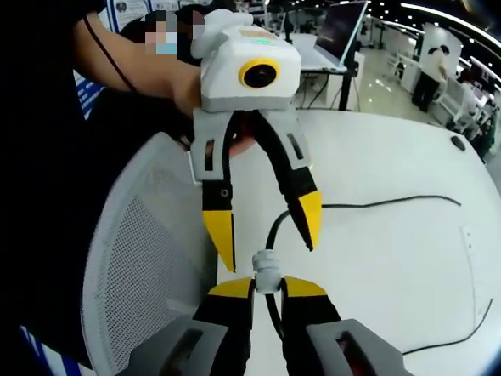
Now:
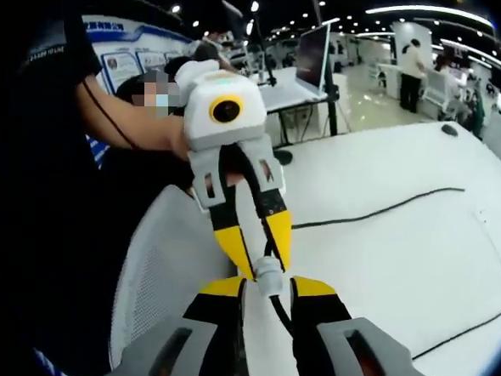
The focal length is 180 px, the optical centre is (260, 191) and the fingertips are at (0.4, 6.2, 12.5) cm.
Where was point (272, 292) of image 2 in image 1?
[269, 290]
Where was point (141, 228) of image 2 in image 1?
[121, 179]
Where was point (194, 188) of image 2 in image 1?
[191, 152]
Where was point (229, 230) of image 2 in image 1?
[219, 214]
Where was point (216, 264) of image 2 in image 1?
[194, 232]
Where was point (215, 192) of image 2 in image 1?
[213, 165]
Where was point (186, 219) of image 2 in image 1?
[172, 170]
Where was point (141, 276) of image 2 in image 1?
[117, 232]
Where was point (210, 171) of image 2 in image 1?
[214, 137]
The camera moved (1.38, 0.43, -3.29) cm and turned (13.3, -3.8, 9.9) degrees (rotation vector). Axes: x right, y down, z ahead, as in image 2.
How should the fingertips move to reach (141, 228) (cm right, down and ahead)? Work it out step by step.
Same point in image 1: (121, 179)
Lens distortion: too large to triangulate
Estimated depth ≈ 23.0 cm
Right of the camera ≈ -18.5 cm
Down from the camera ≈ 5.8 cm
Offset = (right, down, depth) - fingertips = (-18.5, 5.8, 23.0) - (0.4, 6.2, 12.5) = (-18.9, -0.4, 10.5) cm
Between the fingers? no
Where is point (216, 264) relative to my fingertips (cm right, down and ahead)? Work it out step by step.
Same point in image 1: (194, 232)
Lens distortion: too large to triangulate
Estimated depth ≈ 31.0 cm
Right of the camera ≈ -8.4 cm
Down from the camera ≈ 13.8 cm
Offset = (right, down, depth) - fingertips = (-8.4, 13.8, 31.0) - (0.4, 6.2, 12.5) = (-8.8, 7.6, 18.5) cm
Between the fingers? no
